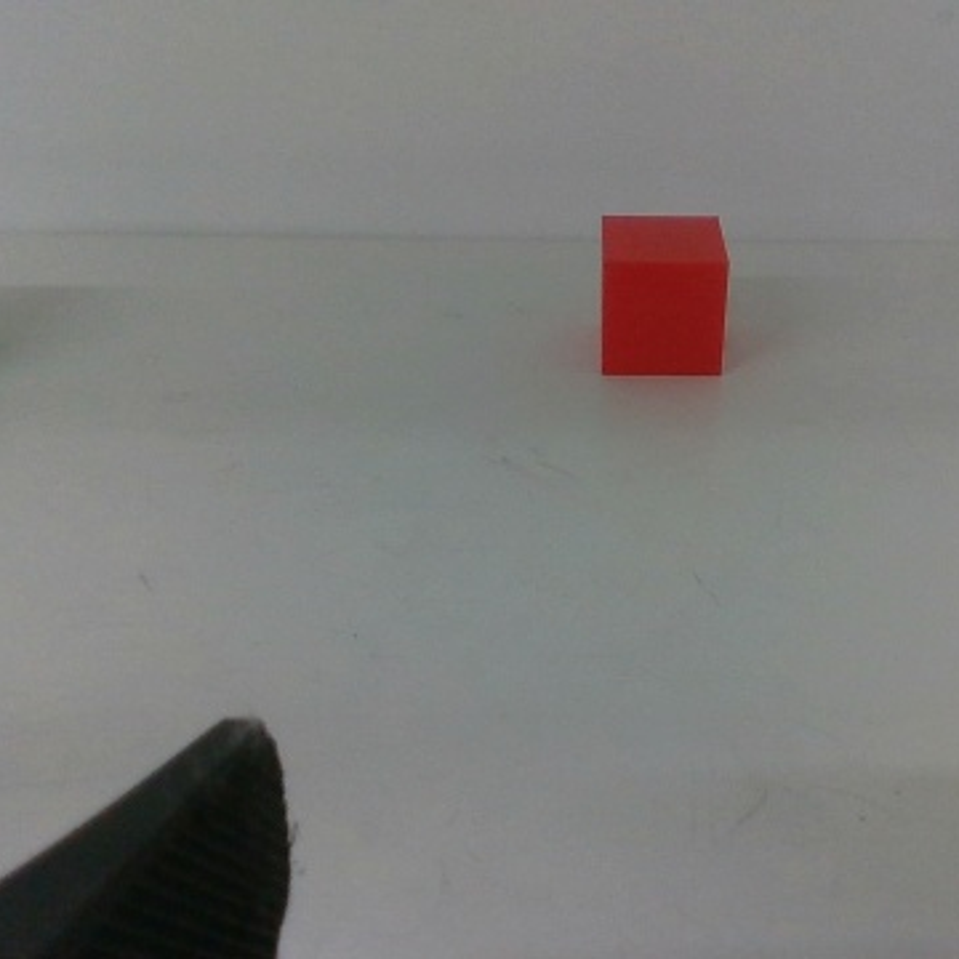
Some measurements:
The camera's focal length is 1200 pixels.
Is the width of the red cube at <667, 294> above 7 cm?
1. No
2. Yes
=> 1
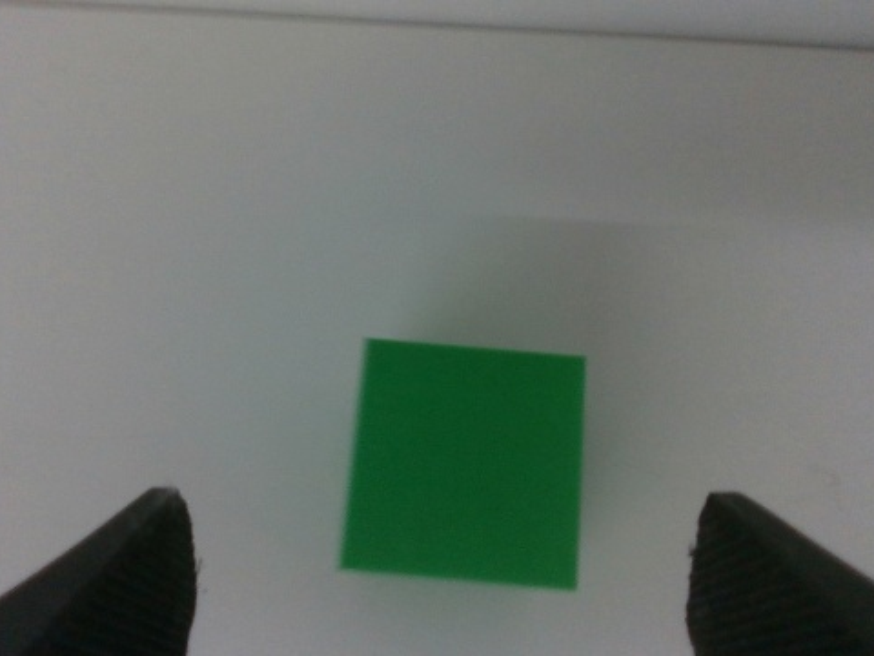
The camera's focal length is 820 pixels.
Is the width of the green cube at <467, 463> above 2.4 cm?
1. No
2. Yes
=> 2
